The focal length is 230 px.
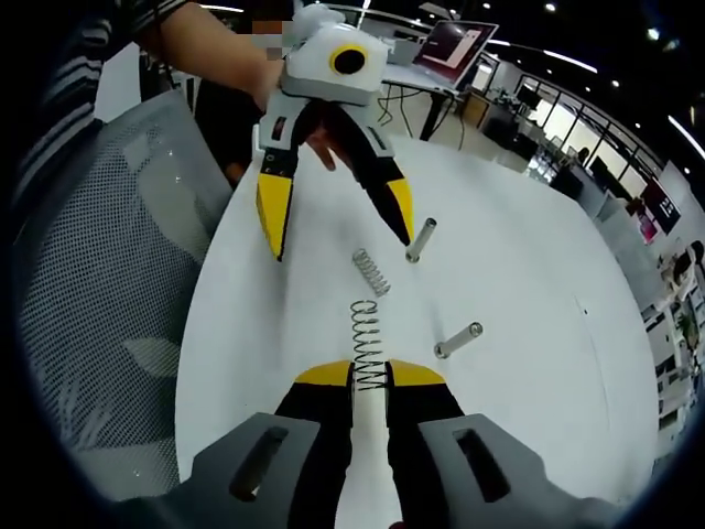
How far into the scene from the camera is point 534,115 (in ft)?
10.924

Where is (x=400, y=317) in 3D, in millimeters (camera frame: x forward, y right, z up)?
(212, 35, -53)

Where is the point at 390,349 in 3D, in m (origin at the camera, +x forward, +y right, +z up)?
(0.191, 0.024, -0.076)

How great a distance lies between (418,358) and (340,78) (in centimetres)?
23.6

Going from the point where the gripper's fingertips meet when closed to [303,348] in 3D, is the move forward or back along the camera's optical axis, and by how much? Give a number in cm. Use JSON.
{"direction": "forward", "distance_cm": 5.1}

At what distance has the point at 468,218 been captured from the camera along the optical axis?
0.342 meters

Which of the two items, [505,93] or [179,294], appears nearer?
[179,294]

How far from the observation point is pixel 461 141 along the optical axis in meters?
3.085

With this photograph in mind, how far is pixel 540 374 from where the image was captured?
0.634 ft

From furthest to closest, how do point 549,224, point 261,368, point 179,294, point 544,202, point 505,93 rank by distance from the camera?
point 505,93
point 544,202
point 549,224
point 179,294
point 261,368

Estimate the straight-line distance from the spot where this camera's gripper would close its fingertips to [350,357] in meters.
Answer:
0.059

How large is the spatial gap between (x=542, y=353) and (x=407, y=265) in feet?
0.700

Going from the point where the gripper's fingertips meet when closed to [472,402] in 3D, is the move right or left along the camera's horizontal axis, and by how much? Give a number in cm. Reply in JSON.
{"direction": "right", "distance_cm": 9.6}

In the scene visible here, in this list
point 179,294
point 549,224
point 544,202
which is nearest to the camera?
point 179,294

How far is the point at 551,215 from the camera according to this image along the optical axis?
475 millimetres

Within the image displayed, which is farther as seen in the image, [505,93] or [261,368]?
[505,93]

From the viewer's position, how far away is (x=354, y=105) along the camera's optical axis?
0.164 m

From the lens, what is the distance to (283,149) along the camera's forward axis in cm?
13.0

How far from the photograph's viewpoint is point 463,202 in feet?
1.219

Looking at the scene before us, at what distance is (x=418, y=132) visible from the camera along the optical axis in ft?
8.808

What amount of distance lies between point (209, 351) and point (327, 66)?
0.779ft

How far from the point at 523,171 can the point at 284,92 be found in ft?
14.896

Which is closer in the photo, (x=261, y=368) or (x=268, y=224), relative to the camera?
(x=268, y=224)

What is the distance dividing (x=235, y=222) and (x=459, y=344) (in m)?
0.266

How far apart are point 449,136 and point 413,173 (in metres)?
3.540

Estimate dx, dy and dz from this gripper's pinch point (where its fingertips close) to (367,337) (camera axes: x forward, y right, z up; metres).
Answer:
(0.068, 0.000, -0.004)

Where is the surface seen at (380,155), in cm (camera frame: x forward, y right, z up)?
(16.1, 1.3, 7.8)
